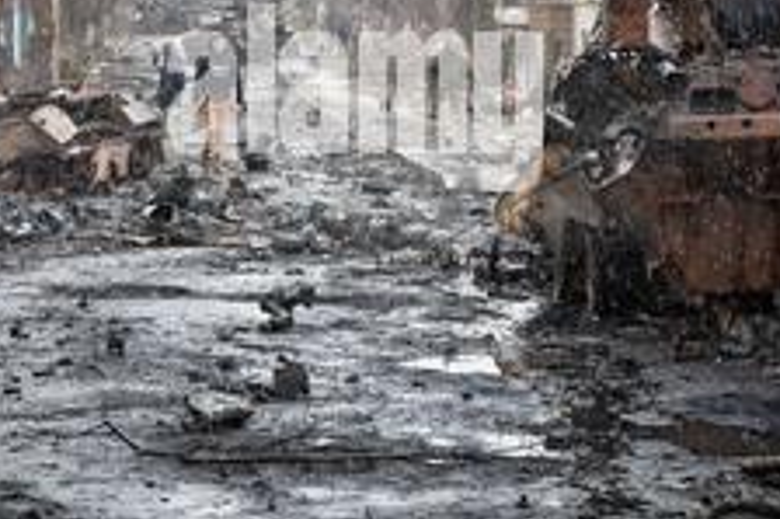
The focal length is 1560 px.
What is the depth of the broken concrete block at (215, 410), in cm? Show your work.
Edges: (185, 410), (254, 410)
Actual size ~ 34.1 cm
Size in the image = 254 - 185 = 69 px
Distance from the camera = focal length * actual size / size in the image = 1560 * 34.1 / 69 = 771.0 cm
